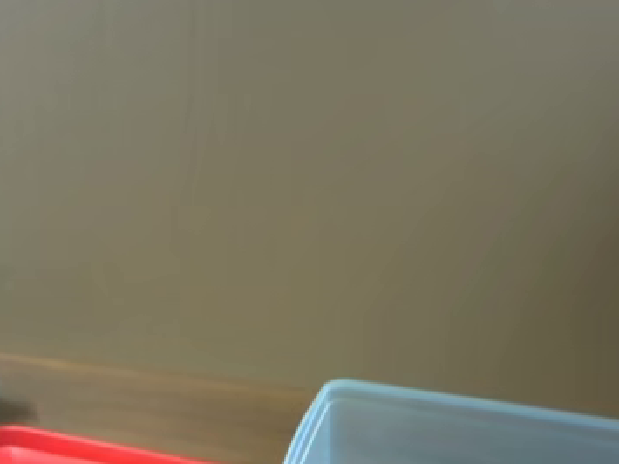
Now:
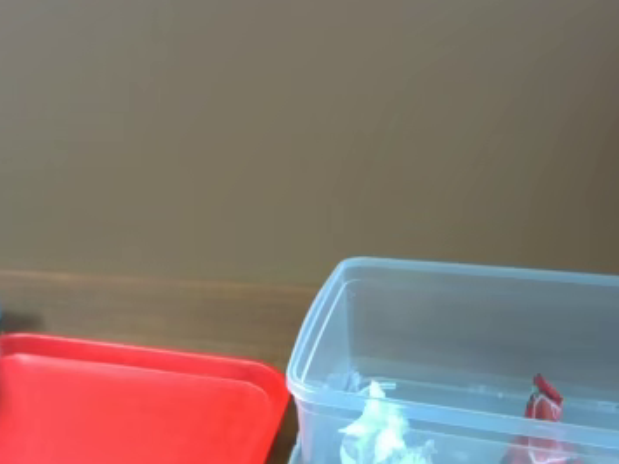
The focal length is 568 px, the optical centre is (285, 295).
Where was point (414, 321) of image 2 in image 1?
[391, 442]
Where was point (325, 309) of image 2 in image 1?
[309, 433]
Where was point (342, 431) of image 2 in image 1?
out of view
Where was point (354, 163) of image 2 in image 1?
[342, 279]
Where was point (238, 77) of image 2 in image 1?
[239, 195]
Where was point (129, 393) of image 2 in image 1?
out of view
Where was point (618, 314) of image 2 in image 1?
[577, 449]
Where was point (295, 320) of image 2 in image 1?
[279, 425]
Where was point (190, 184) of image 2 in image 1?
[188, 286]
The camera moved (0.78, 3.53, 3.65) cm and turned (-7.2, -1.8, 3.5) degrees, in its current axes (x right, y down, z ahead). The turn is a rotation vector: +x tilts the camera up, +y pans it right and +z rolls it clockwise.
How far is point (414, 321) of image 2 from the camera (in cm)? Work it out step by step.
In image 1: (391, 442)
Lens distortion: small
With the camera's turn undone = (391, 442) rotated by (7.2, 1.8, -3.5) degrees = (413, 362)
Disparity in y = 362 - 321 = 41 px
Pixels from centre = 362 - 295 = 67 px
Depth = (focal length * move down - pixels from centre * move ahead) / disparity = (568 * 3.53 - 67 * 3.65) / 41 = (2005.04 - 244.55) / 41 = 1760.49 / 41 = 42.9 cm
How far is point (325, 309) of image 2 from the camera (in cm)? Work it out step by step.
In image 1: (309, 433)
Lens distortion: small
With the camera's turn undone = (309, 433) rotated by (7.2, 1.8, -3.5) degrees = (332, 357)
Disparity in y = 357 - 309 = 48 px
Pixels from centre = 357 - 295 = 62 px
Depth = (focal length * move down - pixels from centre * move ahead) / disparity = (568 * 3.53 - 62 * 3.65) / 48 = (2005.04 - 226.3) / 48 = 1778.74 / 48 = 37.1 cm
